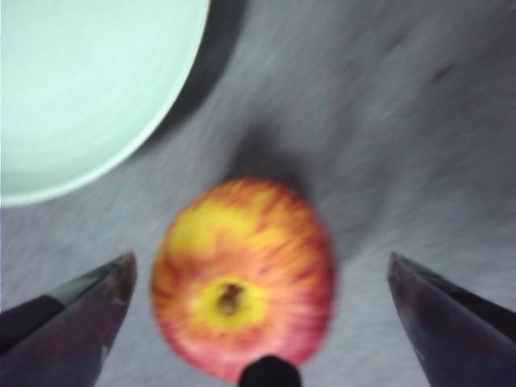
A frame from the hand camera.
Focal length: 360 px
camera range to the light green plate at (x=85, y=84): 17cm
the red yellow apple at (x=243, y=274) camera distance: 12cm
